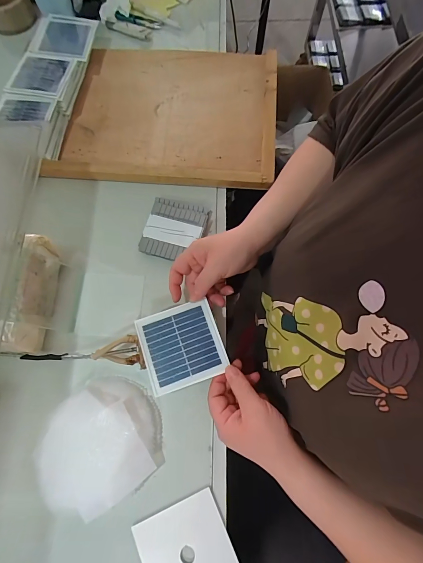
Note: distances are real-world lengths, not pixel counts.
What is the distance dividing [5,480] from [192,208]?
0.427 metres

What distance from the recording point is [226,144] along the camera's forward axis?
50.5cm

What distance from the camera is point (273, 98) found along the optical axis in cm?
53.0

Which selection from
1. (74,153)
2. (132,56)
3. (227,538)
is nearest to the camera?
(227,538)

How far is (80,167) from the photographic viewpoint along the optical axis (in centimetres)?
47.5

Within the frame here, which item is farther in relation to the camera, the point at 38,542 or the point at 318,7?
the point at 318,7

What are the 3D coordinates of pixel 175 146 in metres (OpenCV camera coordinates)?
(-0.061, -0.229, 0.505)

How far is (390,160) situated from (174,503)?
411mm

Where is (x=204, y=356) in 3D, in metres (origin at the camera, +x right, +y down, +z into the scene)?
(-0.008, 0.091, 0.363)

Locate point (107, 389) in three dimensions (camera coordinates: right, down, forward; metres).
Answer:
(-0.131, 0.137, 0.377)

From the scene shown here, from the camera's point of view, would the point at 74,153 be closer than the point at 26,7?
Yes

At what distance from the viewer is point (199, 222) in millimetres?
441

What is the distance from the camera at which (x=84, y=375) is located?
402mm

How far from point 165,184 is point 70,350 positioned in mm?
292

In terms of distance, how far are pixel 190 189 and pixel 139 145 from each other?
0.121 meters

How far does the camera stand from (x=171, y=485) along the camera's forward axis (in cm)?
35.6

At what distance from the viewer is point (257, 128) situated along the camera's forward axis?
51.9cm

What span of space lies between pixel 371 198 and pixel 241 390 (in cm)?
23.0

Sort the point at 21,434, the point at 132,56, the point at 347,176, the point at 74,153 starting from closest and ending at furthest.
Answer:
the point at 347,176 < the point at 21,434 < the point at 74,153 < the point at 132,56

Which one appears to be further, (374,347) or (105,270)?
(105,270)

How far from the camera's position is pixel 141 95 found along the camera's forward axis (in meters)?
0.559

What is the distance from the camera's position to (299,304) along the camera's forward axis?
296mm

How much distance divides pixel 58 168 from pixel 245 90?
0.359 metres
